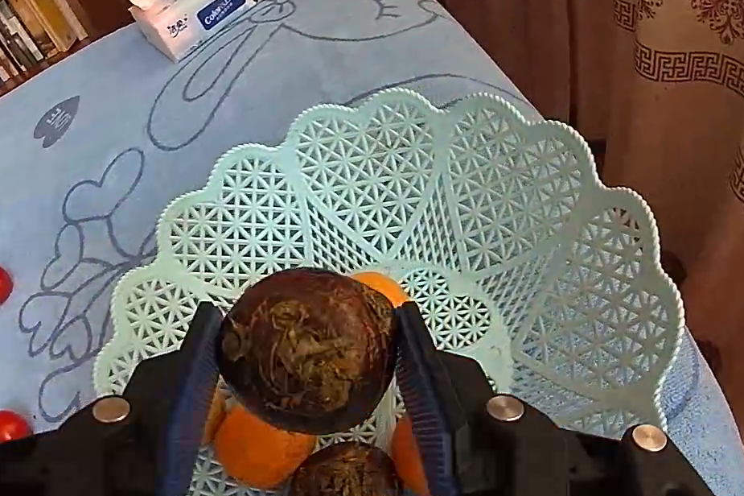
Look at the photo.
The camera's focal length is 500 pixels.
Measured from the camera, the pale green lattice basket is 181mm away.
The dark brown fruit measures 40mm across.
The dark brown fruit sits 101mm from the camera.
